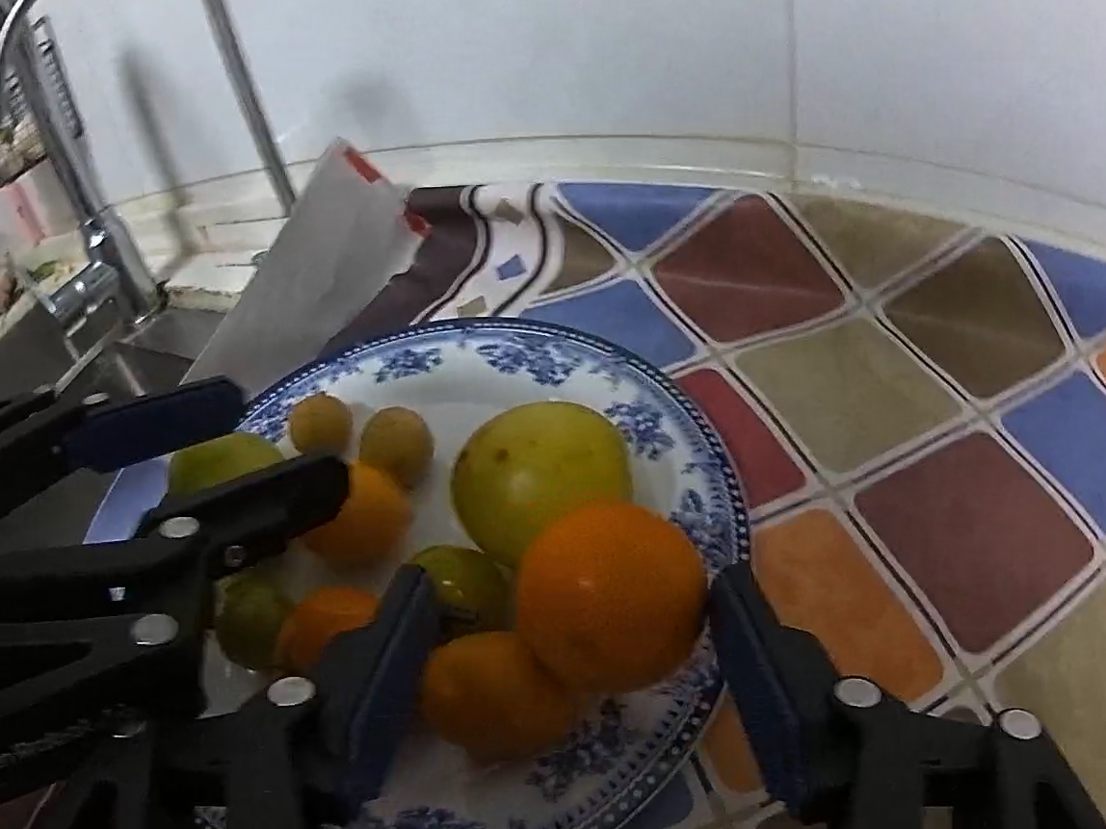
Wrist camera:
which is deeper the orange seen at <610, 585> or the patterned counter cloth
The patterned counter cloth

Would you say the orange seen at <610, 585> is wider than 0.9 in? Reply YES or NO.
YES

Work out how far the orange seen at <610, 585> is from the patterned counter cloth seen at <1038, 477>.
6.5 in

